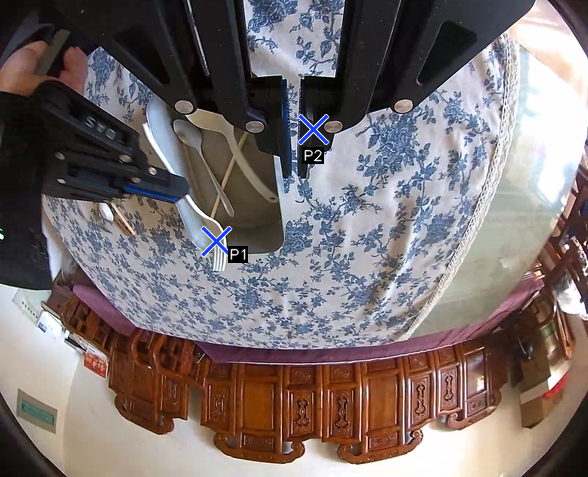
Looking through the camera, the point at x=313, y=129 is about 86 mm away.
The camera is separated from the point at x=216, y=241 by 278 mm.
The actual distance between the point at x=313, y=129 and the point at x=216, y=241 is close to 229 mm.
